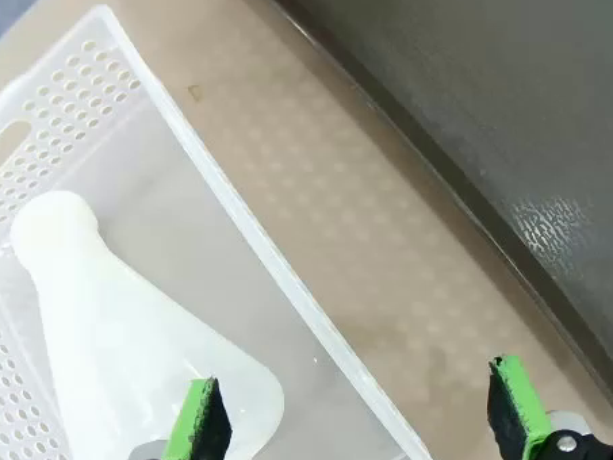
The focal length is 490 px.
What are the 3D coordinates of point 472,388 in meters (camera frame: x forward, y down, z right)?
(0.225, 0.079, 0.082)

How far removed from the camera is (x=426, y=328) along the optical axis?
0.234 metres

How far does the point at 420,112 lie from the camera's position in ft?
0.809

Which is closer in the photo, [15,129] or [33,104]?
[33,104]

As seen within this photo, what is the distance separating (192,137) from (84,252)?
127mm

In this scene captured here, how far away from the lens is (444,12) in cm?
25.1

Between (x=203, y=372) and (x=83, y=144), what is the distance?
0.161 meters

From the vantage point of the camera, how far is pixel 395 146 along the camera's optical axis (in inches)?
9.84

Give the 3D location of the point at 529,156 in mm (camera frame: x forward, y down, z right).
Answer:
(232, -38, 114)

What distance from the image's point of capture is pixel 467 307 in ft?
0.759

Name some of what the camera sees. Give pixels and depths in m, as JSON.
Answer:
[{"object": "tray", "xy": [551, 89], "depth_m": 0.233}]

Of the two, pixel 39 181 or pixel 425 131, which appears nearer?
pixel 425 131

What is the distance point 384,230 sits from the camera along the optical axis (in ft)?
0.805

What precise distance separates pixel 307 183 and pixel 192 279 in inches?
3.22

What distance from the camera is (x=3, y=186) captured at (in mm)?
269

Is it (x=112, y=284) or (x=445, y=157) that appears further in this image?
(x=112, y=284)

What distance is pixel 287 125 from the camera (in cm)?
26.4

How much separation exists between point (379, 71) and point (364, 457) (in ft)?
0.669
